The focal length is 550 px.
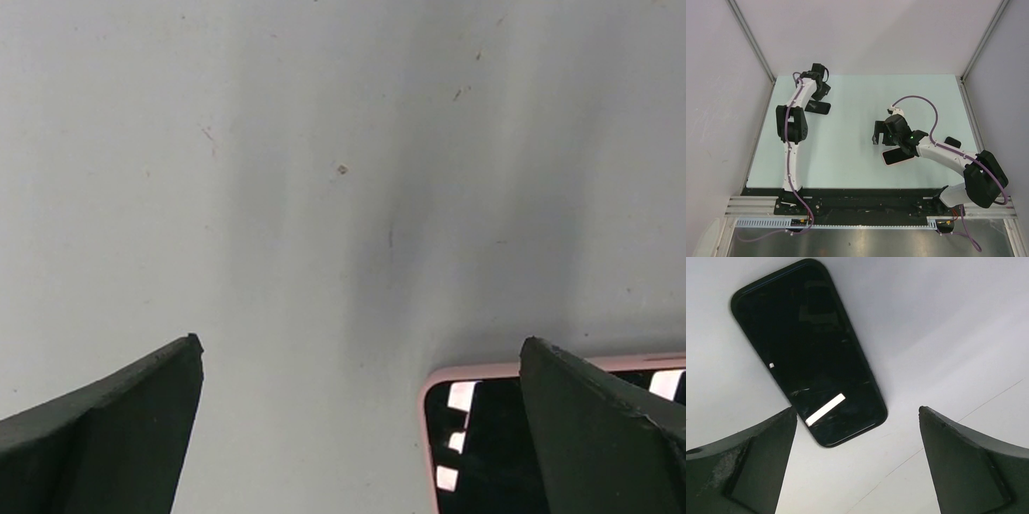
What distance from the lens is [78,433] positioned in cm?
8.8

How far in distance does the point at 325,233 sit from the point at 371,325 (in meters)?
0.046

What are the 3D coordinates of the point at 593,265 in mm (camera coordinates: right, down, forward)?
(99, 4, 212)

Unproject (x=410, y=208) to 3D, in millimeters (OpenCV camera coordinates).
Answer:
(29, -21, 236)

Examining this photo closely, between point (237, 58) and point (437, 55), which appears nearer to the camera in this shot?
point (437, 55)

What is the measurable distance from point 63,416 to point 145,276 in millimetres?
203

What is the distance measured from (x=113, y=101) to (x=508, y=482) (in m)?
0.262

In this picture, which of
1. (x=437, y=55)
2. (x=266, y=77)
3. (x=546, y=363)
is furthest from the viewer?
(x=266, y=77)

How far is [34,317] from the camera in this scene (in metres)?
0.317

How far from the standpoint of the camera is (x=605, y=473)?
0.303 ft

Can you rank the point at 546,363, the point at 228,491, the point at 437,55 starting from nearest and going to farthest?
the point at 546,363, the point at 437,55, the point at 228,491

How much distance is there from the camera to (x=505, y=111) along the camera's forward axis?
22.0 centimetres

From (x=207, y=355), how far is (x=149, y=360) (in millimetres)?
155

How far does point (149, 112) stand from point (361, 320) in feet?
0.486

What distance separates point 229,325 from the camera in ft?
0.890

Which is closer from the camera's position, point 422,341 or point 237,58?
point 422,341

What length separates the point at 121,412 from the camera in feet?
0.338

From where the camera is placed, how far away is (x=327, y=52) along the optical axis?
0.245 metres

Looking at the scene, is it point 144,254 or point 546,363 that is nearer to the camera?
point 546,363

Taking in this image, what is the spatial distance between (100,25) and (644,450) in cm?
30.5

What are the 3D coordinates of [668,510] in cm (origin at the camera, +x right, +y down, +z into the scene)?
(4.5, 3.5, 7.2)

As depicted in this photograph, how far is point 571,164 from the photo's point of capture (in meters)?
0.213

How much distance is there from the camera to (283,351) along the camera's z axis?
0.859ft
